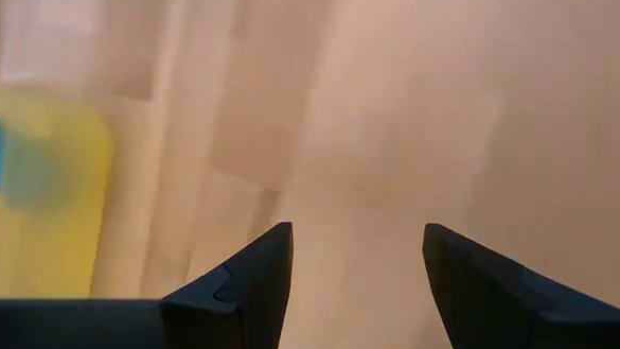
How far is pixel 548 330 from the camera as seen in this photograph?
0.171 feet

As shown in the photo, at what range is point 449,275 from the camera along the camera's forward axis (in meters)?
0.084

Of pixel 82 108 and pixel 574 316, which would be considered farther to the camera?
pixel 82 108

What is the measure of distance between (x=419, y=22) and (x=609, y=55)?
0.085 m

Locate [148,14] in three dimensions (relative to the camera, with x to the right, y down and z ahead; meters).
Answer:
(-0.093, -0.092, 0.200)

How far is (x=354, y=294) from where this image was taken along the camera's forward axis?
18.9 centimetres

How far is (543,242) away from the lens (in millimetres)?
164

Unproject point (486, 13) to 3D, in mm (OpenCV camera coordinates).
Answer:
(83, -76, 159)

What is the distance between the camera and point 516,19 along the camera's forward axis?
0.515 feet

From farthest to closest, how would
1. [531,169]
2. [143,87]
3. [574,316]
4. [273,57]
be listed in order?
[143,87] > [273,57] > [531,169] > [574,316]

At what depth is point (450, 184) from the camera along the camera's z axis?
17.1cm

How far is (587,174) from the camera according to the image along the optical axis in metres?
0.157

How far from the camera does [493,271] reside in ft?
0.231

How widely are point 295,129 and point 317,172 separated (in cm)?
2.6

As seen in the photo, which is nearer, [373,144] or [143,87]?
[373,144]

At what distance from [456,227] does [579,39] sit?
10.2 cm

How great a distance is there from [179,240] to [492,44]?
0.662 ft

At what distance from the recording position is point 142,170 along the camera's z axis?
212 millimetres

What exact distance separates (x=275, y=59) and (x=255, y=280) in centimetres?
14.4

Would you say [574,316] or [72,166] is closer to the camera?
[574,316]

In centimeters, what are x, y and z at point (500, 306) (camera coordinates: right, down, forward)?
(3.7, 2.5, 6.4)

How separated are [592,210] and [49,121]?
27.1 centimetres

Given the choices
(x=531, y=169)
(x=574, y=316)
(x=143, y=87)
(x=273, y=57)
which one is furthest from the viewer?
(x=143, y=87)
